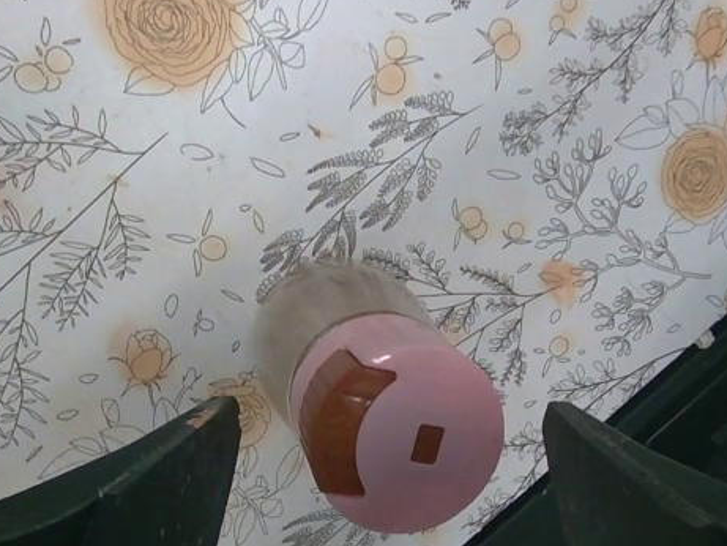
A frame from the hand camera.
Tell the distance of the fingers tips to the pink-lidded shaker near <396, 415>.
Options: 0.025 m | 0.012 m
0.012 m
